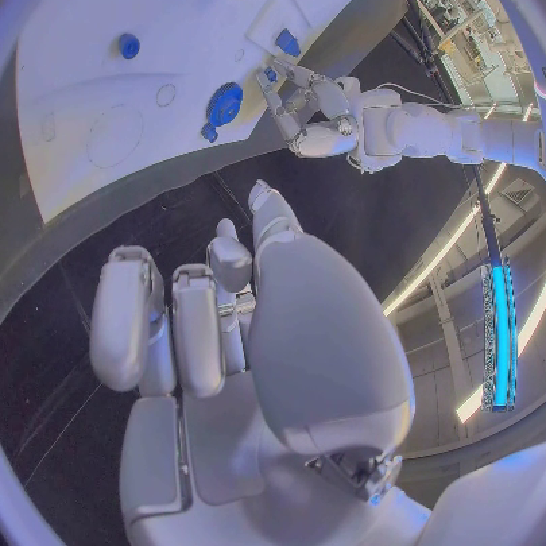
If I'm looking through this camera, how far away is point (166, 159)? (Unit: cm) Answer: roughly 22 centimeters
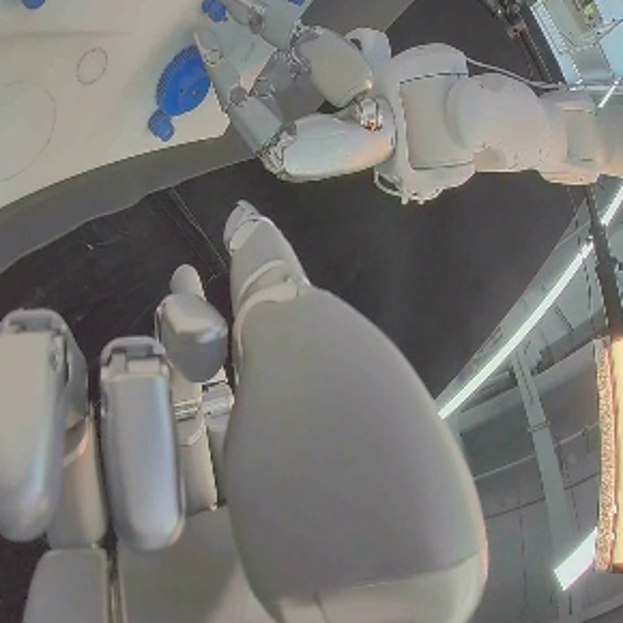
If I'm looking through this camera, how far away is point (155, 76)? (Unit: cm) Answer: roughly 19 centimeters
